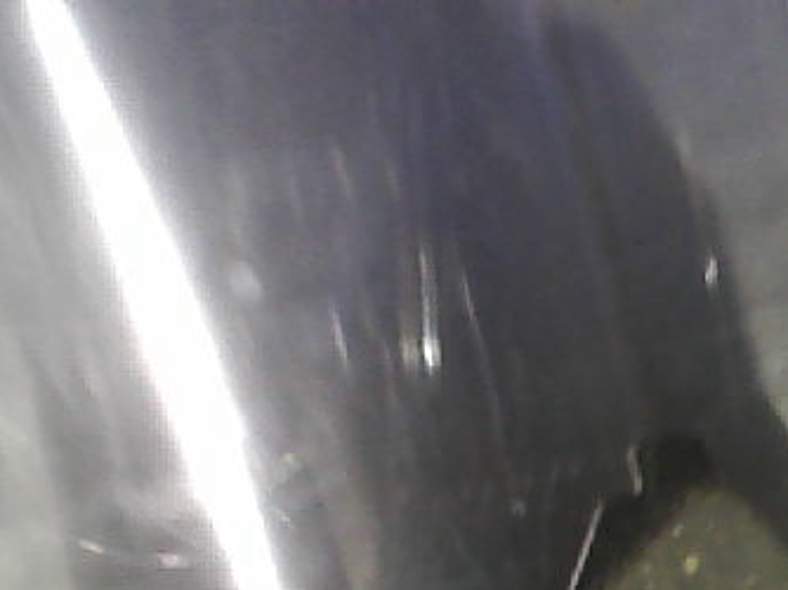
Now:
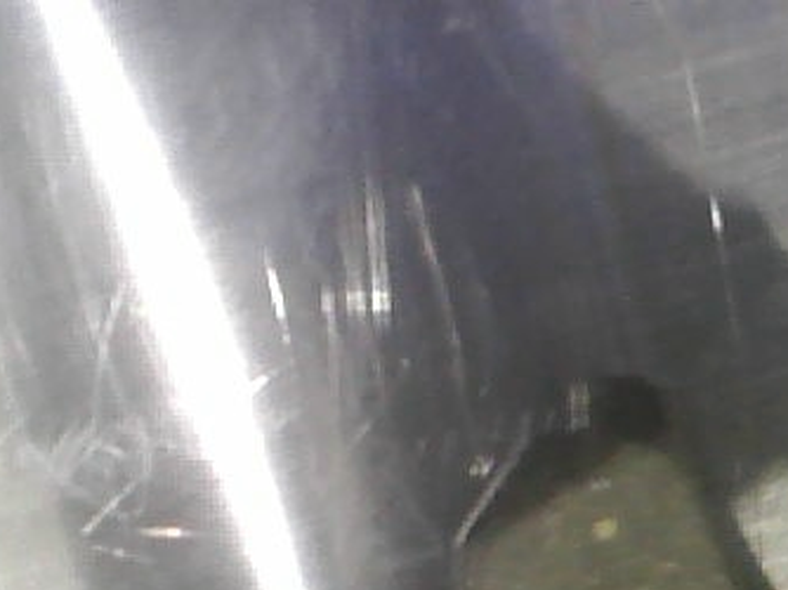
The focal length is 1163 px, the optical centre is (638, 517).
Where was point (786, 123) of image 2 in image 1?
[779, 217]
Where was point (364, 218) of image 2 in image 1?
[419, 295]
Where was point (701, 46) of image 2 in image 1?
[706, 151]
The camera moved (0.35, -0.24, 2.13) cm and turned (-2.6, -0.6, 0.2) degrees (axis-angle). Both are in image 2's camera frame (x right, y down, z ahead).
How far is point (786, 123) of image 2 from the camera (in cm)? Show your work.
Match in image 1: (779, 217)
Lens distortion: small
With the camera's turn undone = (779, 217) rotated by (2.6, 0.6, -0.2) degrees = (792, 159)
Parallax in y = 159 - 123 = 36 px
Pixels from centre = 159 - 517 = -358 px
Depth = (focal length * move down - pixels from centre * move ahead) / parallax = (1163 * (-0.24) - (-358) * 2.13) / 36 = (-279.12 - (-762.54)) / 36 = 483.42 / 36 = 13.4 cm
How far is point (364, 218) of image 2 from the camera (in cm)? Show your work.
Match in image 1: (419, 295)
Lens distortion: small
With the camera's turn undone = (419, 295) rotated by (2.6, 0.6, -0.2) degrees = (429, 241)
Parallax in x = 429 - 364 = 65 px
Pixels from centre = 429 - 638 = -209 px
Depth = (focal length * move right - pixels from centre * move ahead) / parallax = (1163 * 0.35 - (-209) * 2.13) / 65 = (407.05 - (-445.17)) / 65 = 852.22 / 65 = 13.1 cm
